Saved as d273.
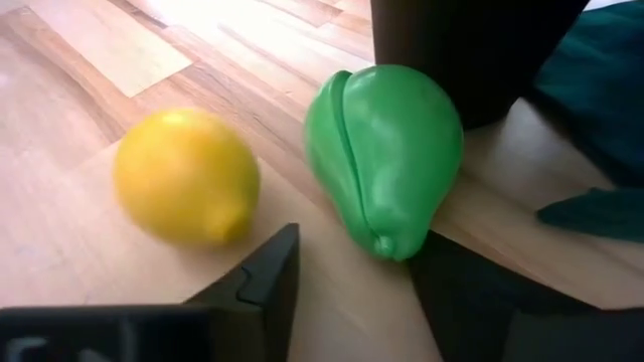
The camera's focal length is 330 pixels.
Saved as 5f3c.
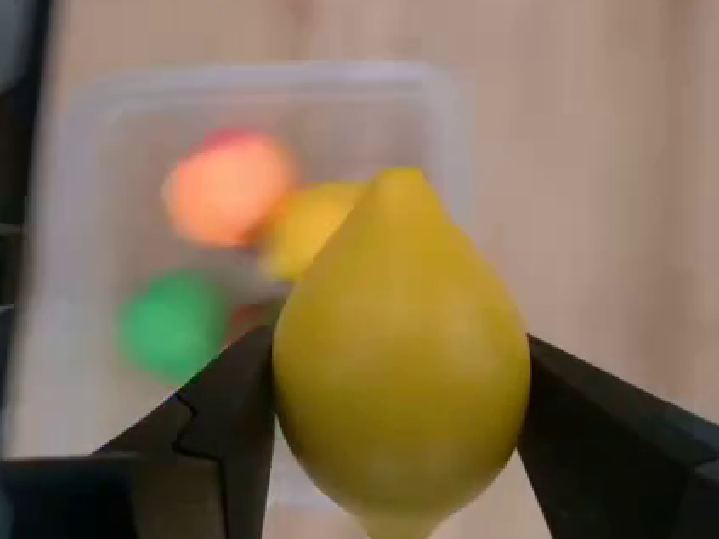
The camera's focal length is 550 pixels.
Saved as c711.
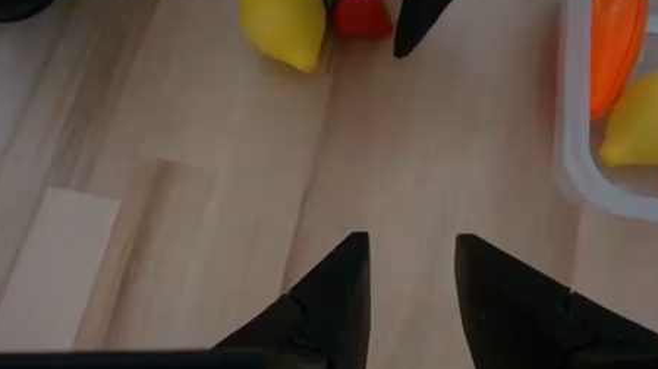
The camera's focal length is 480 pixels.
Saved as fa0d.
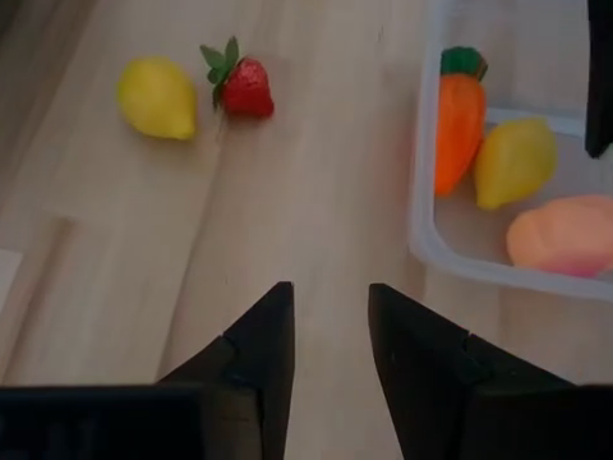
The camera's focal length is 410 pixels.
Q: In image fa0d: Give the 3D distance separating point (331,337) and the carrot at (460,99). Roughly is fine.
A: Straight line: 157 mm.
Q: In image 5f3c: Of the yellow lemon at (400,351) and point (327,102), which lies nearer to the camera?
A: The closer one is the yellow lemon at (400,351).
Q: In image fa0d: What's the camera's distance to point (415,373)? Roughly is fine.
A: About 75 mm from the camera.
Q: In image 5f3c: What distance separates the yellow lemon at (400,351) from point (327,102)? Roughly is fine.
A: Looks like 164 mm.
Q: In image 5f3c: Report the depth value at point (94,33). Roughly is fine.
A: Somewhere near 301 mm.
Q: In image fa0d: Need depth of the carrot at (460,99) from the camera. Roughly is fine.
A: 240 mm from the camera.
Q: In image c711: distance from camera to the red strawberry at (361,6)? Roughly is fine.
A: Around 249 mm.
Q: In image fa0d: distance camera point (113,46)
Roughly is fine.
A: Estimated at 280 mm.
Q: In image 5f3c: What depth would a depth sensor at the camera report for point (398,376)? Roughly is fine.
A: Roughly 77 mm from the viewpoint.
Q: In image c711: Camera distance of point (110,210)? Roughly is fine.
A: About 259 mm from the camera.
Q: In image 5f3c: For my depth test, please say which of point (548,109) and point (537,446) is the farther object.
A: I'd go with point (548,109).
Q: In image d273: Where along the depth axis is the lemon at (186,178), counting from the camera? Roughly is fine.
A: About 92 mm from the camera.
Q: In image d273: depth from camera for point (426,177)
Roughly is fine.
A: About 83 mm from the camera.
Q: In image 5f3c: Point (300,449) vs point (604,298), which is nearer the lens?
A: I'd say point (300,449).
